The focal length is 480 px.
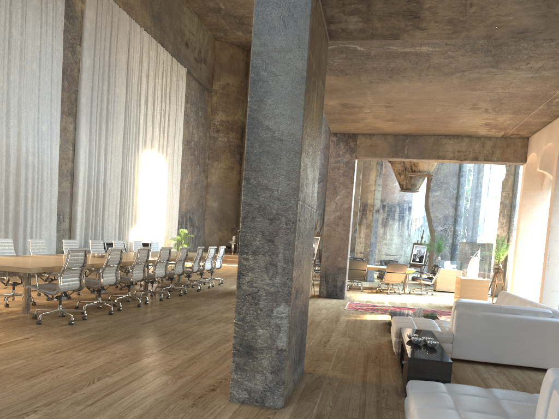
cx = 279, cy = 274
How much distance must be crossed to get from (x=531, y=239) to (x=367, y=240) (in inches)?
280

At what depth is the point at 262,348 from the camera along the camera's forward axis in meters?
3.78

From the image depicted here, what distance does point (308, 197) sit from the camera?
4155 mm

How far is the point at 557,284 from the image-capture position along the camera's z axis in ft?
28.4

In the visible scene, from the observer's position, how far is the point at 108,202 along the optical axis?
16415 millimetres

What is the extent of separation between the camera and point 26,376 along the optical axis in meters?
4.13

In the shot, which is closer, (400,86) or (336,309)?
(400,86)

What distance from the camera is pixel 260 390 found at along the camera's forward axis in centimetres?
380

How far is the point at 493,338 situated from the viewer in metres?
5.64

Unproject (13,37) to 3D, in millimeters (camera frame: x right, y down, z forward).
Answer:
(-6462, -5756, 11673)

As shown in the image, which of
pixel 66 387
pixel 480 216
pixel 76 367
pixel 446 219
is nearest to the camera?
pixel 66 387

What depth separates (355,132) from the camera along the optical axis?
429 inches

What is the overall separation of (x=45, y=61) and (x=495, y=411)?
14038mm

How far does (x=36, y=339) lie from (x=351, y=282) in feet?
34.8

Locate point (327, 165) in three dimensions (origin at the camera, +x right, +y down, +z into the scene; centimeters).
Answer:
(262, -592, 2599)

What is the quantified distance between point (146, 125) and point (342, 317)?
13399 mm

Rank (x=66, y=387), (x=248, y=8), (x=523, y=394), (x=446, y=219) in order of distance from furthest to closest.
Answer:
(x=248, y=8) → (x=446, y=219) → (x=66, y=387) → (x=523, y=394)

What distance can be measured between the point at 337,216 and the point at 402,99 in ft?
11.6

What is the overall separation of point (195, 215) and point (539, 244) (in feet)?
57.6

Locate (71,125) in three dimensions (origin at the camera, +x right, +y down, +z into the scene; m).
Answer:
(-6.23, -4.45, 14.35)

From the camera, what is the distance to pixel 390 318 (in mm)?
7736

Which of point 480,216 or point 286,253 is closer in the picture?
point 286,253

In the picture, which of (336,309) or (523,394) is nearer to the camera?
(523,394)
